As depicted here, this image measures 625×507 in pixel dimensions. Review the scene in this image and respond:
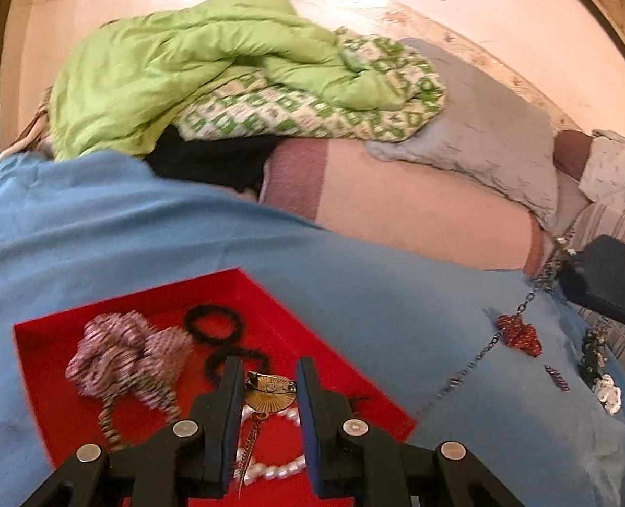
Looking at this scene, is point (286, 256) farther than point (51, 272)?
Yes

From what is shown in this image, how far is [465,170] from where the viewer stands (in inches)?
26.72

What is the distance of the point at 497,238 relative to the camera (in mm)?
735

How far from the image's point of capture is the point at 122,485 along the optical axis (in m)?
0.052

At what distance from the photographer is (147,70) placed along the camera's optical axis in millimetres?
465

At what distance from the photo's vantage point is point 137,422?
0.573 feet

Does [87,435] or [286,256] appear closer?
[87,435]

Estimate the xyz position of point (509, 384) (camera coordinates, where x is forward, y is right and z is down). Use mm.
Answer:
(359, 282, 171)

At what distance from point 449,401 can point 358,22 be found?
88.2 cm

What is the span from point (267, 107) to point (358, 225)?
0.963 ft

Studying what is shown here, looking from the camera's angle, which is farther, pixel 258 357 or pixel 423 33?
pixel 423 33

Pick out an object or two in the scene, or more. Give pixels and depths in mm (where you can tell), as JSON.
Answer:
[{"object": "pink striped fabric flower", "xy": [126, 358], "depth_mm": 191}, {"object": "gold fan-shaped pendant", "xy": [273, 395], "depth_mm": 114}, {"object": "green quilt", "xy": [196, 64], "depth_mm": 514}, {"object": "white bead bracelet", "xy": [273, 472]}, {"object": "metal chain", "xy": [482, 346]}, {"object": "red tray", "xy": [63, 352], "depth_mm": 191}]

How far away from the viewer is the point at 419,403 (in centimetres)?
29.4

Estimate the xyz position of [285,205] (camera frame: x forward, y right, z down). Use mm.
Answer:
(630, -53, -95)

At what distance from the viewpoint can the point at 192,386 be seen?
222 mm

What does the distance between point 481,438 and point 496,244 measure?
598mm

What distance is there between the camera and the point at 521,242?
76.1cm

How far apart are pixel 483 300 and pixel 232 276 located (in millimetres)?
491
